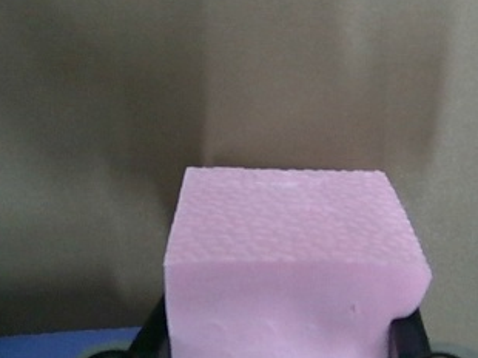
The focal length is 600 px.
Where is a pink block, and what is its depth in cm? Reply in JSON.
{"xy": [293, 266], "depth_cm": 12.7}
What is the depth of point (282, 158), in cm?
18.3
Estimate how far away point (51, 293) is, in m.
0.19
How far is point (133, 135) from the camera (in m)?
0.18
